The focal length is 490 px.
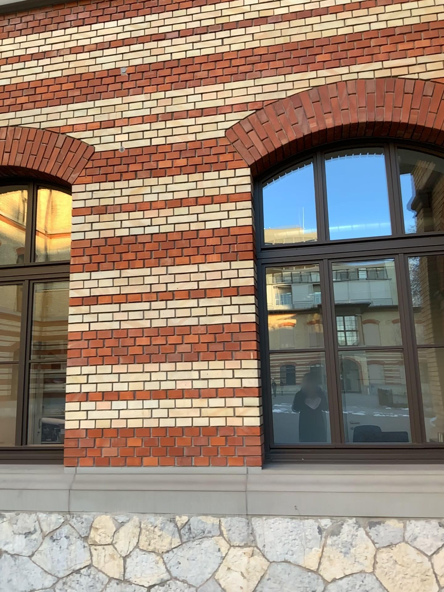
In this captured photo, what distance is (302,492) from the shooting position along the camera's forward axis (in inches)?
134

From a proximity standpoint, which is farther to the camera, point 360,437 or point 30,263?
point 30,263

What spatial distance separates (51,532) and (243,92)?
3.80 m

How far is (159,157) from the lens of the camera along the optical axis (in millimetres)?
4188

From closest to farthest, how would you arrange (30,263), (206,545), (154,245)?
1. (206,545)
2. (154,245)
3. (30,263)

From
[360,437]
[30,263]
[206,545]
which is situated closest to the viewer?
[206,545]

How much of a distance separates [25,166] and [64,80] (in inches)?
34.3

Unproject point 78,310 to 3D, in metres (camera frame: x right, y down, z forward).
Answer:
(-1.18, 0.17, 4.07)

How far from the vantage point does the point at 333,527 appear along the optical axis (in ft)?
10.9

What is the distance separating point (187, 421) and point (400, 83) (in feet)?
10.3

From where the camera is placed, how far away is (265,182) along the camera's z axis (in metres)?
4.22

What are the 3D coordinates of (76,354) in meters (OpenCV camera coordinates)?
(-1.18, 0.52, 4.00)

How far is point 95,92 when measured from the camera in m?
4.43

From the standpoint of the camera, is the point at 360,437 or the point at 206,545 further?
the point at 360,437

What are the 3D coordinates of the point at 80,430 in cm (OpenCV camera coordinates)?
(-111, 111, 389)

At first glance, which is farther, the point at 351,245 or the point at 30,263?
the point at 30,263

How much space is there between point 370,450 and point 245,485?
0.96m

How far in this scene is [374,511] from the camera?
3.30 m

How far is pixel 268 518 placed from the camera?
3.40 meters

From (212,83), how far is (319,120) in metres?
0.99

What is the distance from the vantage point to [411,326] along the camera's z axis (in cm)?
379

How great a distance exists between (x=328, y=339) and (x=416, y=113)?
1903 mm

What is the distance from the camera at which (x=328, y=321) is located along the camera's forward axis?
393 cm
